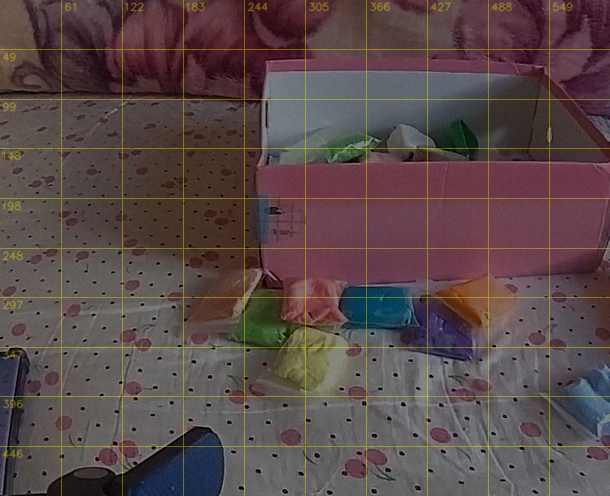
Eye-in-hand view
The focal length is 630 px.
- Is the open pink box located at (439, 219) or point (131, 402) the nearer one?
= point (131, 402)
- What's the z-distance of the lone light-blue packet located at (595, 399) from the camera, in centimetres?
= 36.4
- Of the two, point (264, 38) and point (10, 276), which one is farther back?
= point (264, 38)
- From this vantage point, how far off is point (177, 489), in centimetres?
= 11.6
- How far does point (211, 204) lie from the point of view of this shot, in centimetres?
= 58.8
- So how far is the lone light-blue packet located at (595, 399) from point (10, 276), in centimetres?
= 47.3
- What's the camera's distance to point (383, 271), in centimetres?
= 48.4
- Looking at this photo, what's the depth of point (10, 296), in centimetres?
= 48.5
